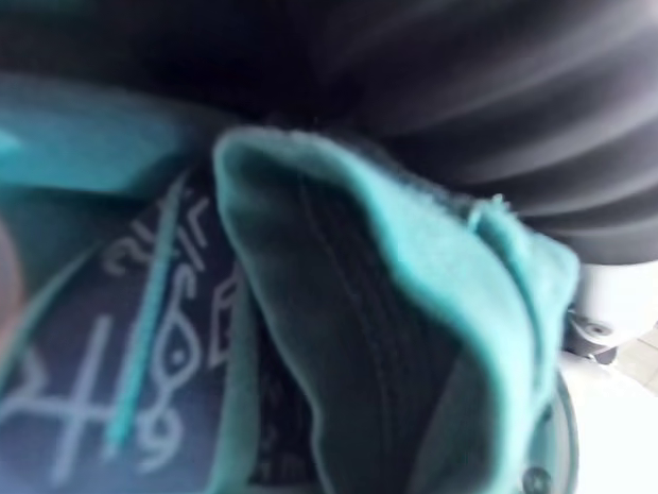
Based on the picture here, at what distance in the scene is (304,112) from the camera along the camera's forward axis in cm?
7.2

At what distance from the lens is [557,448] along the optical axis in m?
0.10

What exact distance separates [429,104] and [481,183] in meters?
0.02

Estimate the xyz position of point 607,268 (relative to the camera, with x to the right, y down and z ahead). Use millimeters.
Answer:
(101, 8, 113)

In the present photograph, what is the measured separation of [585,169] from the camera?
6.3 centimetres

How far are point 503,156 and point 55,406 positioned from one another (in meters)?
0.08

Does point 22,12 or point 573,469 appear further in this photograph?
point 573,469

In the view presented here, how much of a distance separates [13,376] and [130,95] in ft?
0.17

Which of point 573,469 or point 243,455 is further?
point 573,469

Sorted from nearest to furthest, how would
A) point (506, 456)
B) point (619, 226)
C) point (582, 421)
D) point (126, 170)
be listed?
point (506, 456)
point (126, 170)
point (619, 226)
point (582, 421)

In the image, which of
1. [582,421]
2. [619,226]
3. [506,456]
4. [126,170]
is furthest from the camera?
[582,421]

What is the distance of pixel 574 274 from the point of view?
0.07 meters

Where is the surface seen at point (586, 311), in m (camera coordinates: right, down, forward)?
(0.114, 0.029, 0.138)

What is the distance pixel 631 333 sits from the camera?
141mm

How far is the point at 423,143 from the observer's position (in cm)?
6.4

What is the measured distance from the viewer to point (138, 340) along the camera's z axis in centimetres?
4.8

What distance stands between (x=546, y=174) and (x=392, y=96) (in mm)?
36

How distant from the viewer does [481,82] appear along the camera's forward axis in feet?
0.18

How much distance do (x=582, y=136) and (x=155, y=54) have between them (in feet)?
0.29

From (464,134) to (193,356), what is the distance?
6.3cm

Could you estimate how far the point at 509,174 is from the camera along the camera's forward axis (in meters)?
0.06

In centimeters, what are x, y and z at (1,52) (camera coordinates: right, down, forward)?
(-6.9, -4.1, 6.8)

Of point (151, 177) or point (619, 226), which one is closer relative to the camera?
point (151, 177)
